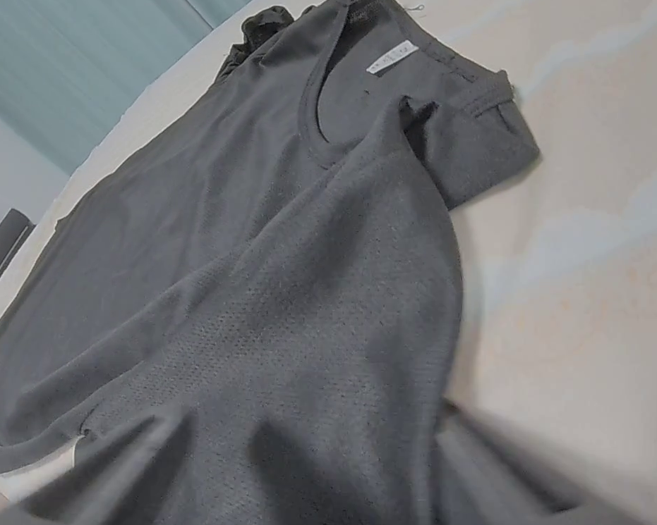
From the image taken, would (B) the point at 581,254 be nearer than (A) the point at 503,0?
Yes

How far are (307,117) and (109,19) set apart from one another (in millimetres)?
1968

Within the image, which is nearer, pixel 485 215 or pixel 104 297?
pixel 485 215

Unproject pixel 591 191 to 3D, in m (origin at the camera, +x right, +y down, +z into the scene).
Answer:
(0.073, -0.018, 0.089)

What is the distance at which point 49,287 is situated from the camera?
346 mm

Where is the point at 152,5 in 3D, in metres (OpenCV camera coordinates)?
(-0.825, -1.216, 1.363)

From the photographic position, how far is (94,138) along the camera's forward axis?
2003 mm

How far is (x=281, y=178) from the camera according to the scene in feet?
0.602

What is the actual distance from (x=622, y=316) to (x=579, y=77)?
0.301 feet

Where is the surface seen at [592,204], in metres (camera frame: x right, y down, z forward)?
(0.072, -0.014, 0.088)

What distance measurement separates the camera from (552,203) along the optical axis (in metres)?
0.095

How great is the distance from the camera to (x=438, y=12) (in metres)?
0.202

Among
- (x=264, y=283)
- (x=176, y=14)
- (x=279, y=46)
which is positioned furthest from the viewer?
(x=176, y=14)

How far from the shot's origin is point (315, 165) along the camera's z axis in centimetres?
17.9

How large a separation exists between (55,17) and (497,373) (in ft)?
7.658

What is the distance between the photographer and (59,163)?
2181mm

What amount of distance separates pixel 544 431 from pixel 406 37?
0.715 ft

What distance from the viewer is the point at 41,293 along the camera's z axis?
35.4 centimetres

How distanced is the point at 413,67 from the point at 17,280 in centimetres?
79.9

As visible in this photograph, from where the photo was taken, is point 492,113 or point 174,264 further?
point 174,264

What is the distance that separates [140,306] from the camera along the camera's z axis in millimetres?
198

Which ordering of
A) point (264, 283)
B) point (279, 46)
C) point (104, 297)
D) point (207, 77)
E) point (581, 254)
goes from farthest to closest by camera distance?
point (207, 77), point (279, 46), point (104, 297), point (264, 283), point (581, 254)

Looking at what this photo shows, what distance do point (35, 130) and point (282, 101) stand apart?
2.703 metres
